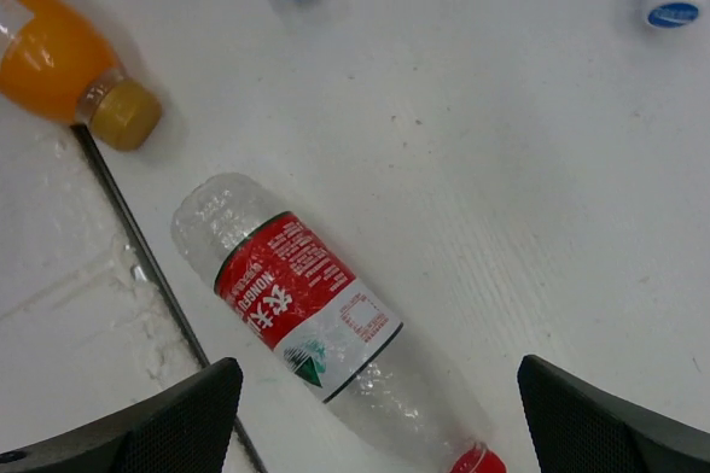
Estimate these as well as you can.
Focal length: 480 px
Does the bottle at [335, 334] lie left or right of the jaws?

Left

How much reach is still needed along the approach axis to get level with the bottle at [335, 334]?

2.1 inches

